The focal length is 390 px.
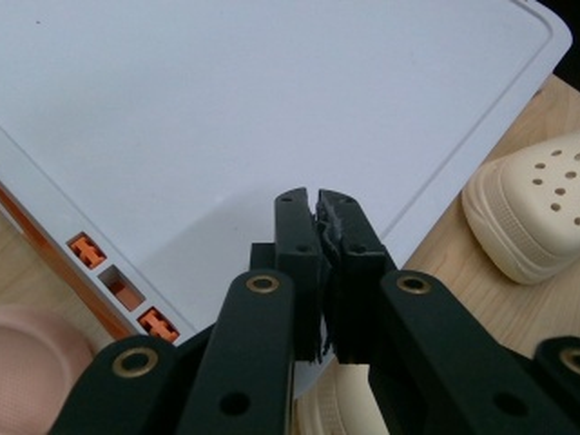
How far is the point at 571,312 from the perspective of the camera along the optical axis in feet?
1.093

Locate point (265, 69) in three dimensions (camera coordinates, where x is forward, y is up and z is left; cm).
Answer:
(14.2, 5.3, 0.9)

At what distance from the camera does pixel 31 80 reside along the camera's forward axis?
0.381 ft

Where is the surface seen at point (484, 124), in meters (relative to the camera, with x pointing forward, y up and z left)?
(0.153, 0.036, -0.074)

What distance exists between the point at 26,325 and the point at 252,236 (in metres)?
0.167

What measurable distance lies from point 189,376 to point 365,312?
0.126 ft

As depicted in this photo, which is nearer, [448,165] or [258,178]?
[258,178]

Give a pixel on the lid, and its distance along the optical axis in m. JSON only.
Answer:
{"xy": [205, 109], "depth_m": 0.127}

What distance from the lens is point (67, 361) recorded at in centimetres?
20.7

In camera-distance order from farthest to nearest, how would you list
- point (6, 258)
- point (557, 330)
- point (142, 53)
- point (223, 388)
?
point (557, 330) → point (6, 258) → point (142, 53) → point (223, 388)

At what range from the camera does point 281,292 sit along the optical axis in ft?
0.230

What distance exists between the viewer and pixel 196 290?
9.8cm

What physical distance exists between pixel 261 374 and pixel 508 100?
0.160m

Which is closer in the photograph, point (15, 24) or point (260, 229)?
point (260, 229)

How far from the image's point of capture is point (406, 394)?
0.227ft

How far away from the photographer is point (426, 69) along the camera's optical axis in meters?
0.163

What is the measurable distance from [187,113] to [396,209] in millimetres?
73

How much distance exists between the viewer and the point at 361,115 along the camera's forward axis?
0.466 ft
